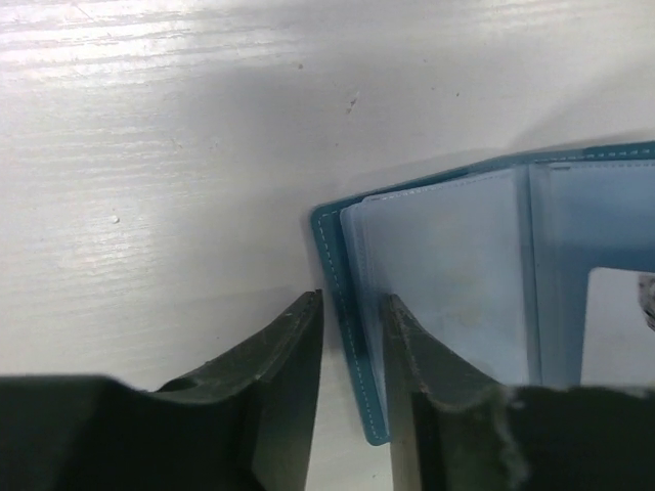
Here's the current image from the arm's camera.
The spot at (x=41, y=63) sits 123 mm from the camera.
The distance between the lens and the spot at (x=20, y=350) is 147 mm.
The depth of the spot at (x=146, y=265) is 145 mm.
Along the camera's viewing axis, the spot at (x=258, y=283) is 154 mm out.
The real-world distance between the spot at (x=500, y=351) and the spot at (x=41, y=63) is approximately 172 mm.
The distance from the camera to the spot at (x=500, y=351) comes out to 164 mm.
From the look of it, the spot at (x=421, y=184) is 153 mm from the camera.
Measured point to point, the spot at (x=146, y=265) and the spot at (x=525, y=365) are 142 mm apart.
